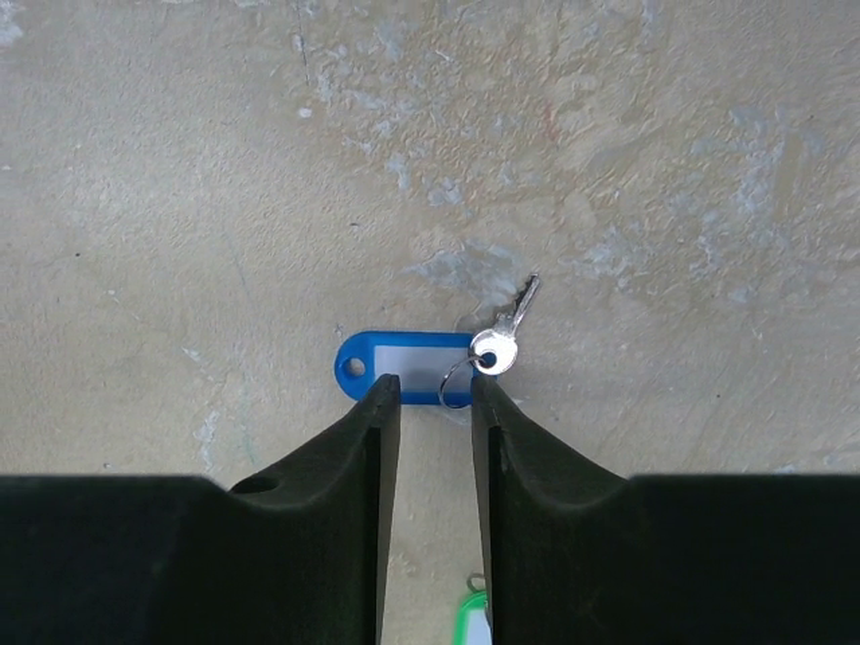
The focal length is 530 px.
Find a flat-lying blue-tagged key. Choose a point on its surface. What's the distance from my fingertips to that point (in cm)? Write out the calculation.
Where the fingertips would meet: pixel (434, 385), depth ≈ 15.0 cm
Flat-lying blue-tagged key: pixel (419, 356), depth ≈ 16.0 cm
Forward = object depth − fingertip depth = 16.0 − 15.0 = 1.0 cm
Right of the fingertips ≈ -0.5 cm
Down from the fingertips ≈ -0.8 cm
Distance = √(forward² + right² + down²) = √(1.0² + (-0.5)² + (-0.8)²) = 1.4 cm
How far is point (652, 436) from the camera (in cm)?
16.9
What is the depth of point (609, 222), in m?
0.15
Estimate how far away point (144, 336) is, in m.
0.16
